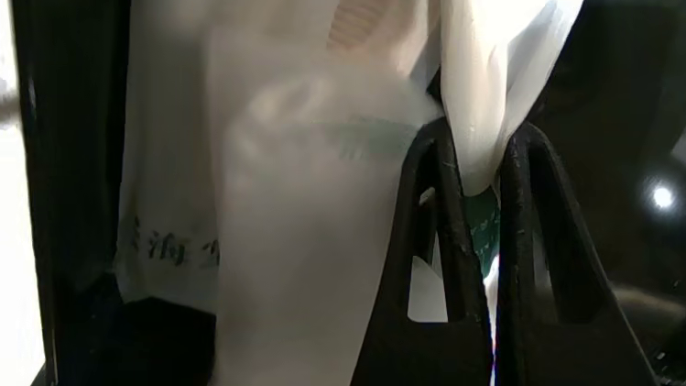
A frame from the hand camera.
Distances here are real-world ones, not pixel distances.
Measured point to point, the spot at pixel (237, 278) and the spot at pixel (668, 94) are 11.1 cm apart.
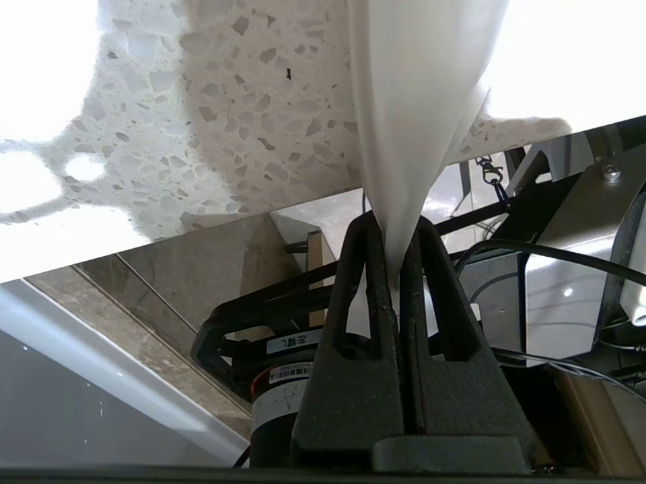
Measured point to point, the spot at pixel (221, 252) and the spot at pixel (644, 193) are 78.2 cm apart.
